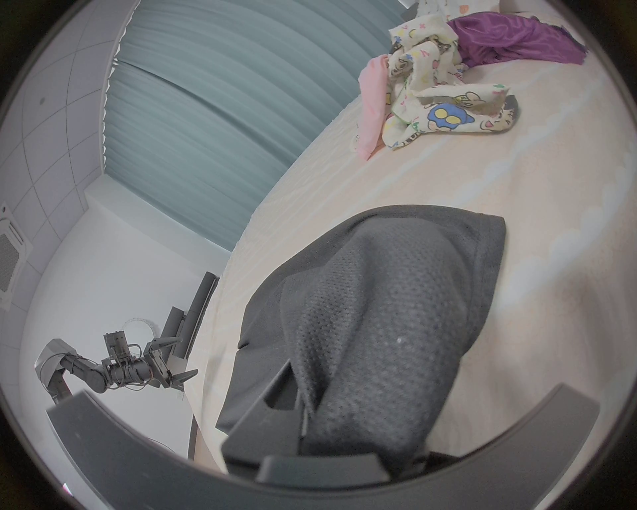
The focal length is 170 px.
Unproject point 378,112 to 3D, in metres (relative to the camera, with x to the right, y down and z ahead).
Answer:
(0.081, -0.191, 0.181)

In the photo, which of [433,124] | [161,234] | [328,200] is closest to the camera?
[433,124]

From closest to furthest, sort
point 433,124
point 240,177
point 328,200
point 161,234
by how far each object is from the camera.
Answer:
point 433,124, point 328,200, point 240,177, point 161,234

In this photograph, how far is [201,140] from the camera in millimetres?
1264

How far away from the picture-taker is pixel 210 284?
2159mm

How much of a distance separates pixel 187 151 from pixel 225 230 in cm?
113.1

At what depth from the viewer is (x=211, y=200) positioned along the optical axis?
1.815 m

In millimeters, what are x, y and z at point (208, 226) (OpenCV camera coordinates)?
(-1530, -405, 2144)

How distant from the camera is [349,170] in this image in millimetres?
274

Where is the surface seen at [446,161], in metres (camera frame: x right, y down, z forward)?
(0.116, -0.086, 0.121)

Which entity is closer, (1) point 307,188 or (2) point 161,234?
(1) point 307,188

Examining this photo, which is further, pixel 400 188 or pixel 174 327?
pixel 174 327

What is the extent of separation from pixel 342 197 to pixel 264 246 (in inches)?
11.81

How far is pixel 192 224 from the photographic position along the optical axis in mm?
2129

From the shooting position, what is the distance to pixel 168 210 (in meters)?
1.913

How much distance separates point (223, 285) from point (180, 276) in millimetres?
1813

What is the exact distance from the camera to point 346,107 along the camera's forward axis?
765mm

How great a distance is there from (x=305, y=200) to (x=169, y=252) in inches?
99.66

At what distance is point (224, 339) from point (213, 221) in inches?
85.51

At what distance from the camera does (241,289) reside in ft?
1.523

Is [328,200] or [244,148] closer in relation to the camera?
[328,200]

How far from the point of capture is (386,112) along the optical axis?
0.592 feet

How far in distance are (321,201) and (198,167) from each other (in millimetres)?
1936
